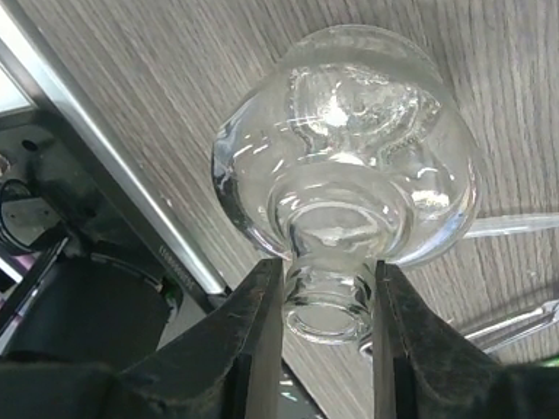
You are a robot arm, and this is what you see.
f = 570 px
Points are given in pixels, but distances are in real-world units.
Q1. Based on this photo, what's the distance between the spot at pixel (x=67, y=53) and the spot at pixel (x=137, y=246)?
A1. approximately 10.0cm

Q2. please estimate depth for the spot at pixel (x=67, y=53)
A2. approximately 20.9cm

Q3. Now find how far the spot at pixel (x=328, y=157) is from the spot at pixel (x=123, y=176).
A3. approximately 13.7cm

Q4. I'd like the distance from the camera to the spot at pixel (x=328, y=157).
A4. approximately 14.2cm

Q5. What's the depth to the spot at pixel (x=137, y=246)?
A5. approximately 27.7cm

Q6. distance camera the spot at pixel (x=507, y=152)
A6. approximately 19.9cm

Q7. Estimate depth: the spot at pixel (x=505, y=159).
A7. approximately 20.1cm

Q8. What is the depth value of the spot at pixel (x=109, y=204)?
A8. approximately 26.0cm

